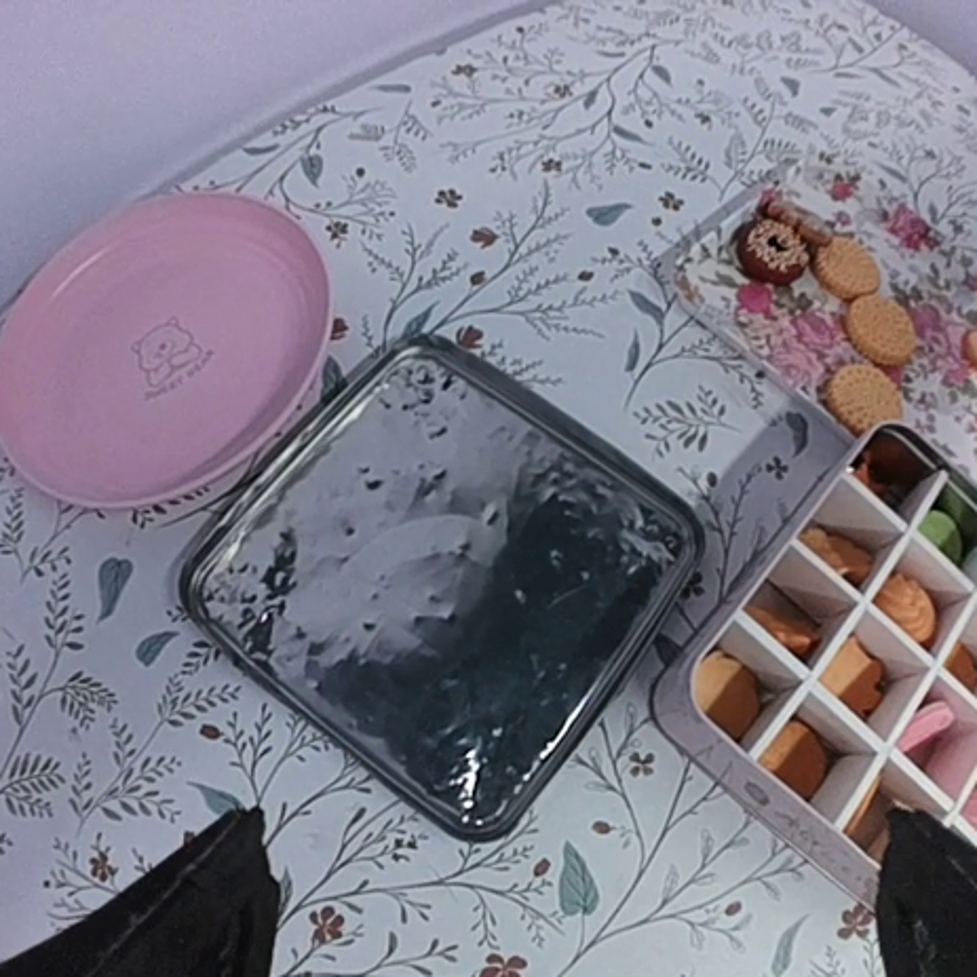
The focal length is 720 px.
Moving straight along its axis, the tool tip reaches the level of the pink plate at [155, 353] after 273 millimeters.
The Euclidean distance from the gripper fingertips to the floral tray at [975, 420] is 408 millimeters.
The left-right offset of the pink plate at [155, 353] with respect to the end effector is 225 millimeters to the left.
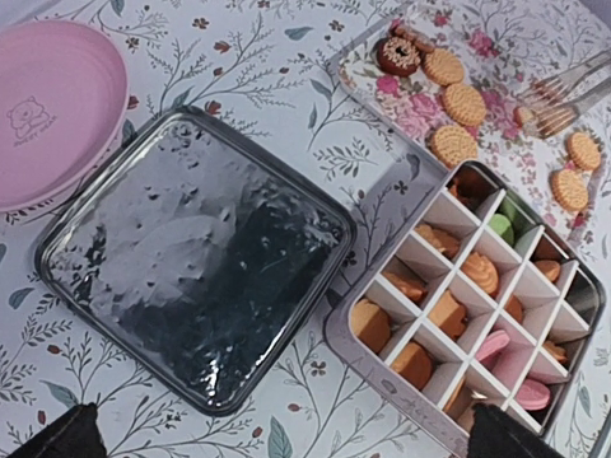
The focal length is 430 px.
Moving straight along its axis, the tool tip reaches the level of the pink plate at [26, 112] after 272 millimeters.
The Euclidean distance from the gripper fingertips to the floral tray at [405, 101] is 365 millimeters.
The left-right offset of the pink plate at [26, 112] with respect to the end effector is 227 millimeters to the left.
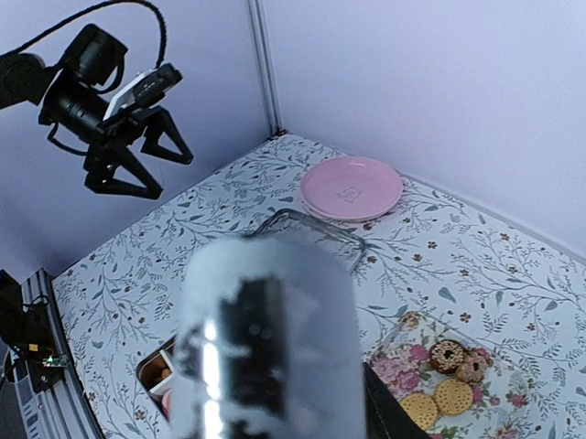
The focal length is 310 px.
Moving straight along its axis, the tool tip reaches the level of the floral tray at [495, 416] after 74 millimeters.
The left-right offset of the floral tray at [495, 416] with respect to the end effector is 237 millimeters to the right.
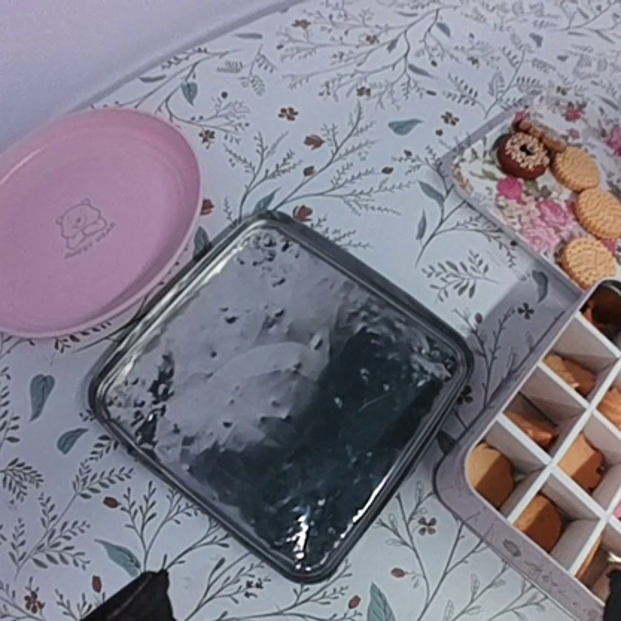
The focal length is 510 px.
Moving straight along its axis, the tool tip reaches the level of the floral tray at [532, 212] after 339 millimeters.
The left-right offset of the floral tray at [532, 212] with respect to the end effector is 116 millimeters to the right.
